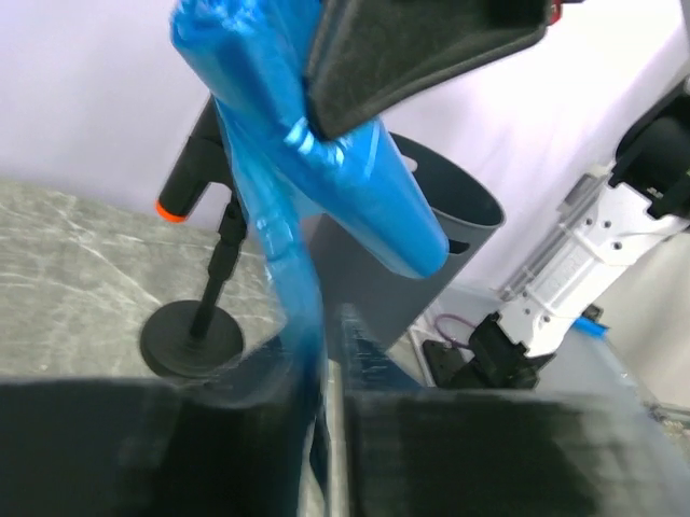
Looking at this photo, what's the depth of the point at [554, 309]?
0.438 metres
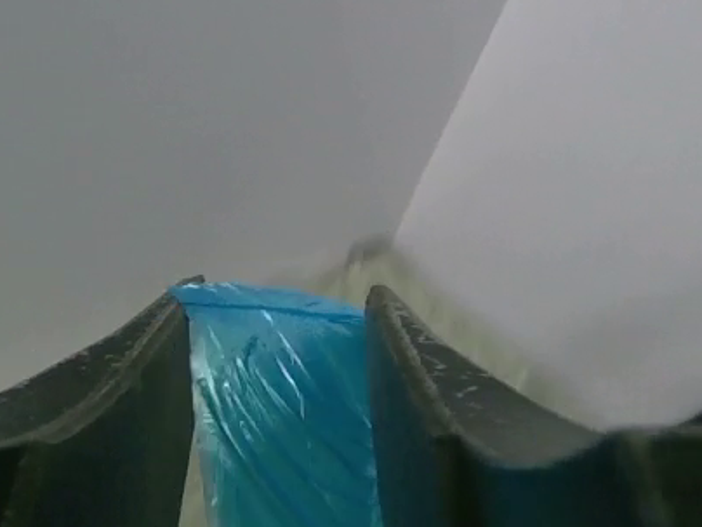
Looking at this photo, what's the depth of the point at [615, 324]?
0.736 metres
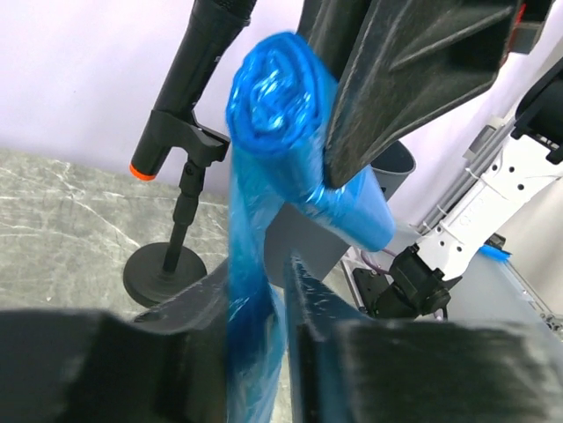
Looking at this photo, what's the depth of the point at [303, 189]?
0.088 metres
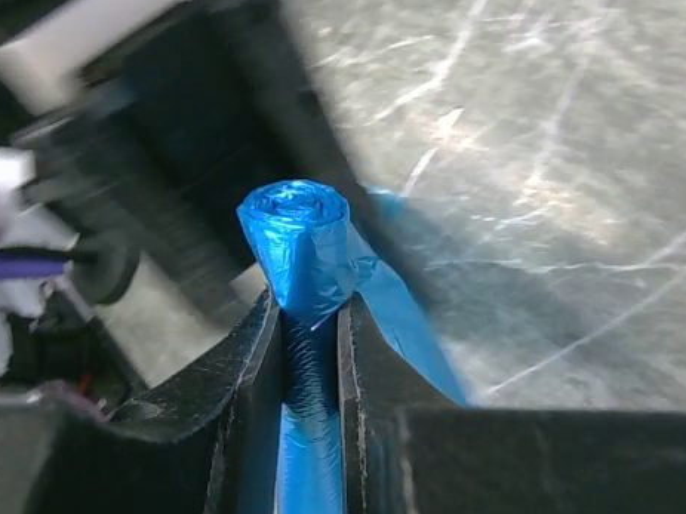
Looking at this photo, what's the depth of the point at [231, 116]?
0.202 metres
